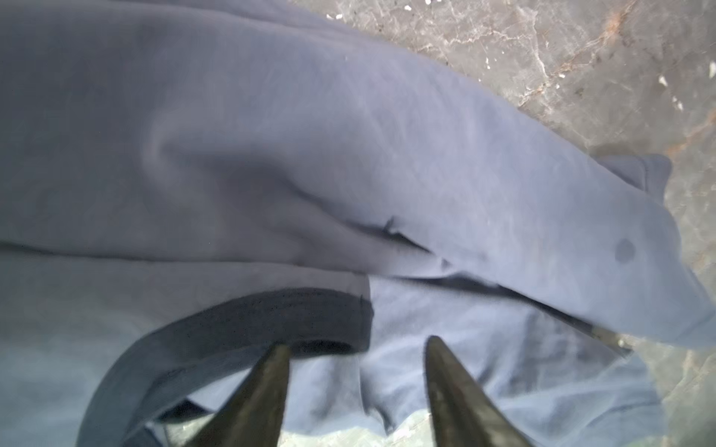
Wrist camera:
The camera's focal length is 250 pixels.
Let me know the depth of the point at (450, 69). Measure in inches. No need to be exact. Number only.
6
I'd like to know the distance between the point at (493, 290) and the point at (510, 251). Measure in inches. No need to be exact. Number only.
1
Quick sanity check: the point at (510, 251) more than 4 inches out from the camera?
Yes.
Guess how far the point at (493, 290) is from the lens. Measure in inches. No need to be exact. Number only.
6
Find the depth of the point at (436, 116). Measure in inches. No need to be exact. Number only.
5
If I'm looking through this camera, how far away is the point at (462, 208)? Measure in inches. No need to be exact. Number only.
5
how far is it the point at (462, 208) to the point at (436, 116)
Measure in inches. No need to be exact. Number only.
2
